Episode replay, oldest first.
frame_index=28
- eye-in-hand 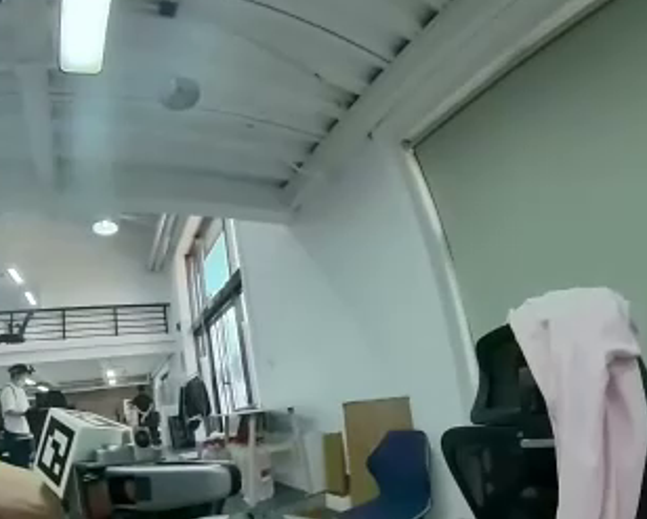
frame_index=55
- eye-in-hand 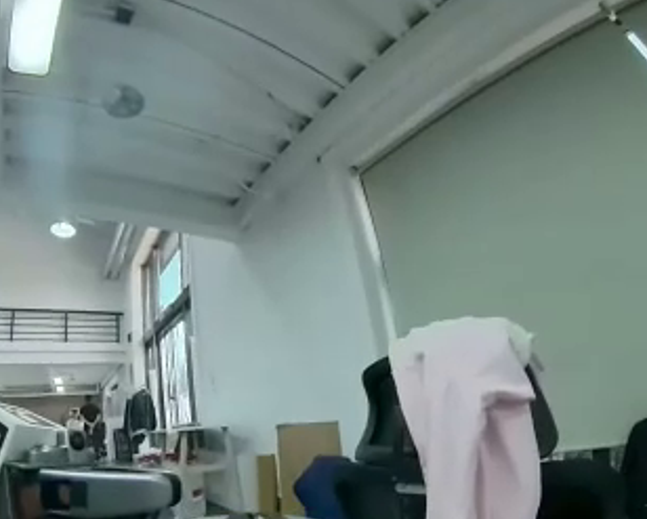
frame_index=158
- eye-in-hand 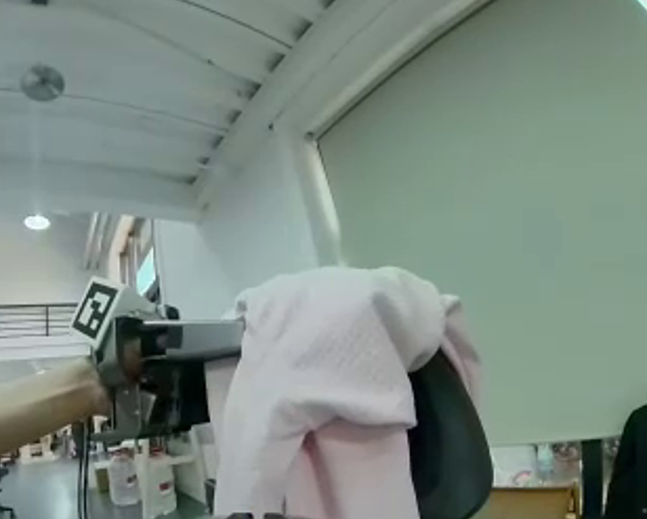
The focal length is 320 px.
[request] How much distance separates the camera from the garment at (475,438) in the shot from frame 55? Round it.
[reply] About 0.3 metres.
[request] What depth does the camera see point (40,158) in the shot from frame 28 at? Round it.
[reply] About 1.5 metres.
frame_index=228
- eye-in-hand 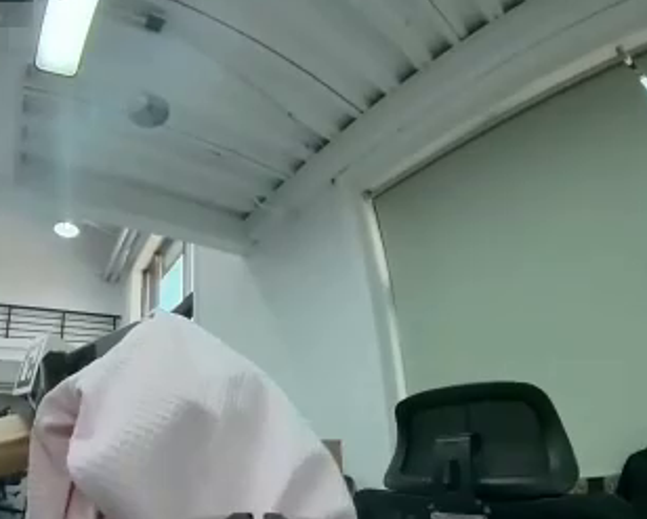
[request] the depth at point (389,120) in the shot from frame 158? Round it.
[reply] About 1.6 metres.
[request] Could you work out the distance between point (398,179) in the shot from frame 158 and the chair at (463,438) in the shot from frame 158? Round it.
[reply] About 1.5 metres.
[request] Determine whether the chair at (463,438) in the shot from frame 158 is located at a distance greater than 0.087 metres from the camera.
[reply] Yep.
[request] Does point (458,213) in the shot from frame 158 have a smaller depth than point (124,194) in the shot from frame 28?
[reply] Yep.
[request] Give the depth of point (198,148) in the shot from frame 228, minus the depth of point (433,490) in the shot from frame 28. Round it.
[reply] 0.6 metres.
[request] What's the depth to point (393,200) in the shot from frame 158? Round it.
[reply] About 1.6 metres.
